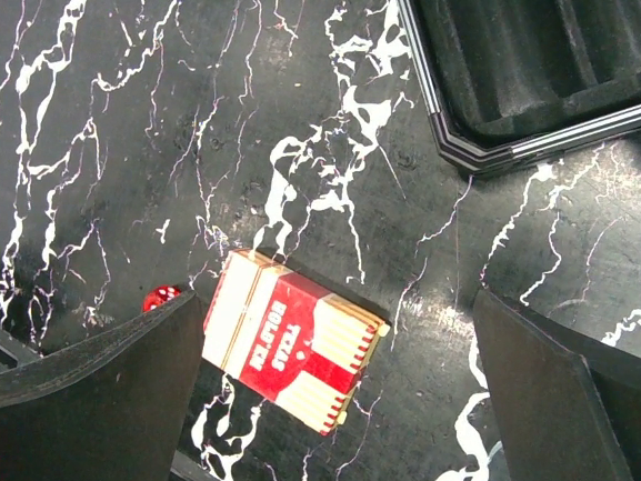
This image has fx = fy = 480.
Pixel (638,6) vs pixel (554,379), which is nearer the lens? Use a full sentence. Looking at pixel (638,6) and pixel (554,379), the camera sits closer to pixel (554,379).
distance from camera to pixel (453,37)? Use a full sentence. The distance from the camera to pixel (453,37) comes out to 19.6 cm.
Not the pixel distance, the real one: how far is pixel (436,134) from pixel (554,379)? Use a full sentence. The segment joining pixel (436,134) and pixel (554,379) has a length of 11.9 cm.
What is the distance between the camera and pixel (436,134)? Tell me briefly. Pixel (436,134) sits 18.8 cm from the camera.
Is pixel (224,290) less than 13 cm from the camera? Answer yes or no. no
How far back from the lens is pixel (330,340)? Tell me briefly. Pixel (330,340) is at a depth of 24.6 cm.
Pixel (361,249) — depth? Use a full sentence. Seen from the camera, pixel (361,249) lies at a depth of 25.8 cm.
